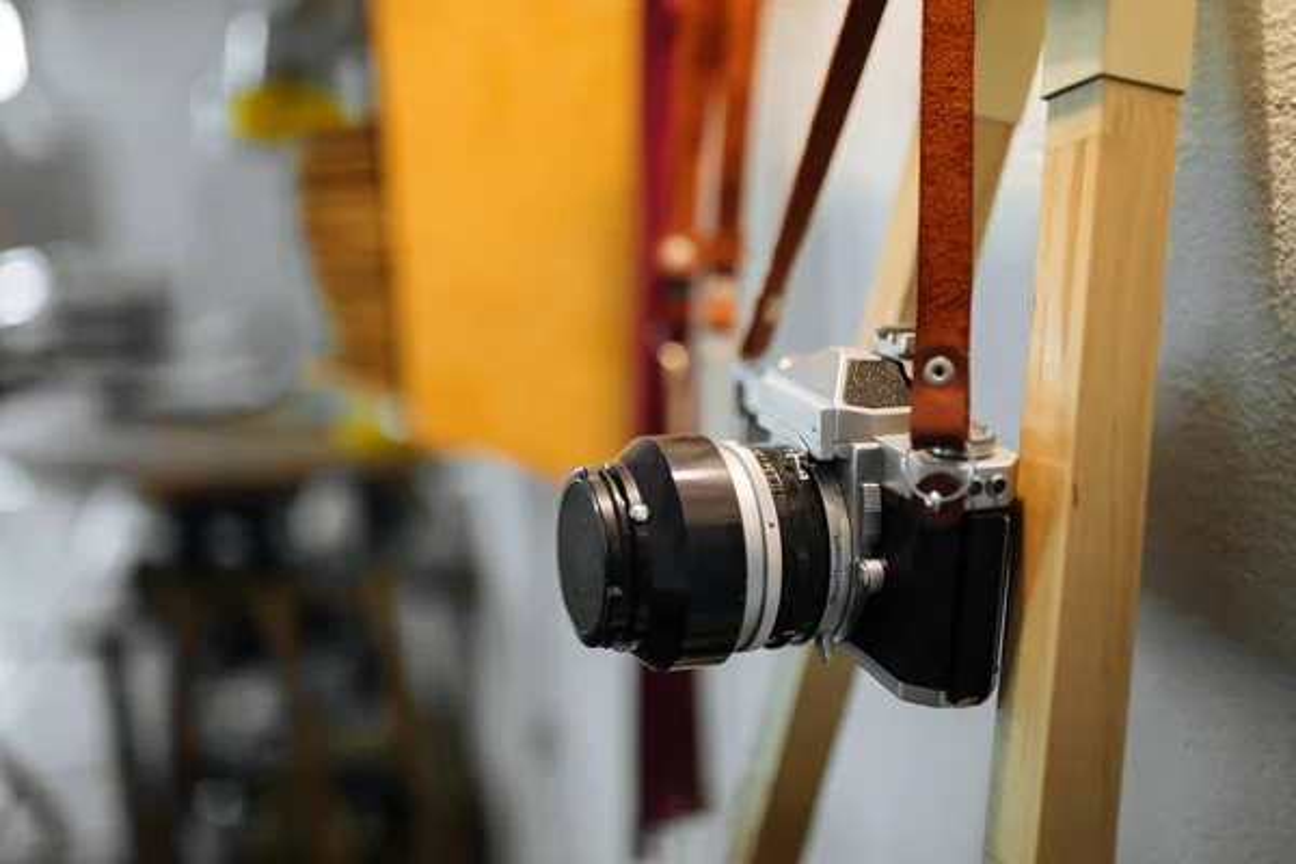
the silver lens ring located at (757, 545) estimated length (meters) ... 0.058
the camera lens located at (694, 551) measured width (meters) ... 0.065
depth at the vintage film camera located at (800, 538) (meters) ... 0.342
range to the camera lens located at (694, 551) (meters) ... 0.334
